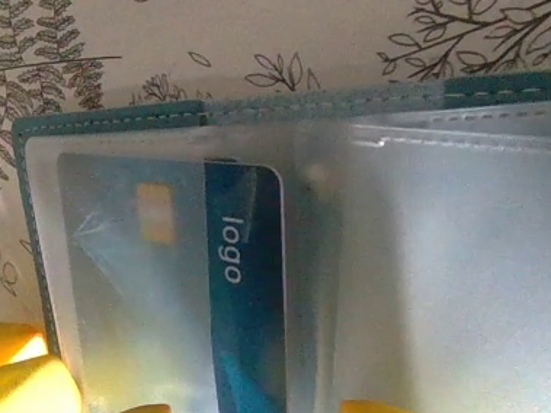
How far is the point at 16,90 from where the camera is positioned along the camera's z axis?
5.50 inches

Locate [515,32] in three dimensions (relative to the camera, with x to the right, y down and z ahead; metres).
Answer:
(0.035, -0.025, 0.084)

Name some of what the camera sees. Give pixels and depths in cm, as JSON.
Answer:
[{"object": "blue credit card", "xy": [246, 306], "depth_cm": 10.1}]

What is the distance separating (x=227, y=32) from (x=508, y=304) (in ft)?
0.223

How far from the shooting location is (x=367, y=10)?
0.094 meters

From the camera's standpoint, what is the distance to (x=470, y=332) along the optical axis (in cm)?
9.0

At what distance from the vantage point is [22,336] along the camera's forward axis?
0.143m

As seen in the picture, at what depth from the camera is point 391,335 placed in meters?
0.096

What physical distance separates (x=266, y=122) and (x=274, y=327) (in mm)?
36

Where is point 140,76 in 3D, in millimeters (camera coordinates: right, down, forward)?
(-29, -27, 119)

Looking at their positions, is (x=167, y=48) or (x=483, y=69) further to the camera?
(x=167, y=48)

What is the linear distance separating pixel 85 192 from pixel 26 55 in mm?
39

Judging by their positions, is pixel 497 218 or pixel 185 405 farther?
pixel 185 405

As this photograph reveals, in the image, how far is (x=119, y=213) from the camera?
0.120 meters

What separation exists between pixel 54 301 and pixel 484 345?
105 mm

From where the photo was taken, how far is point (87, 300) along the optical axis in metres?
0.134

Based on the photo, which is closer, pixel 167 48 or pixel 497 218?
pixel 497 218

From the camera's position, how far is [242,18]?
105 mm
